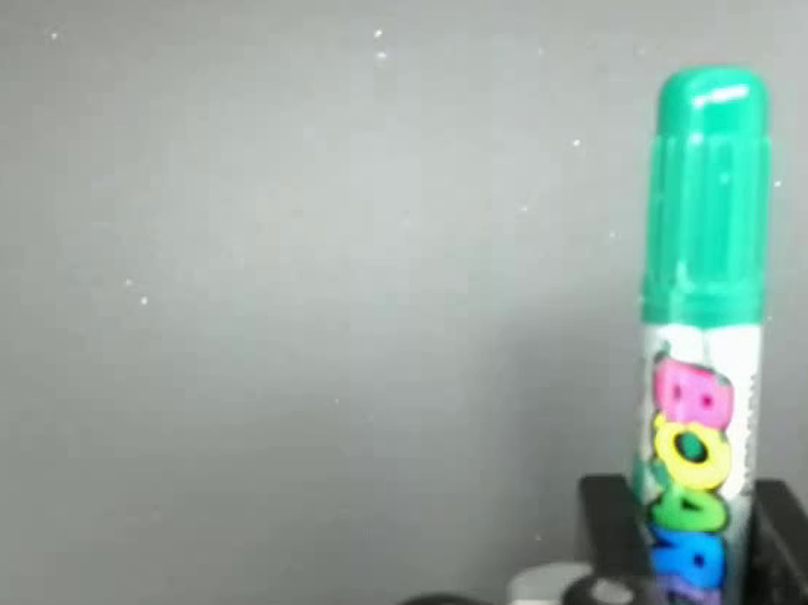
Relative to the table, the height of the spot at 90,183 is 0.0 cm.
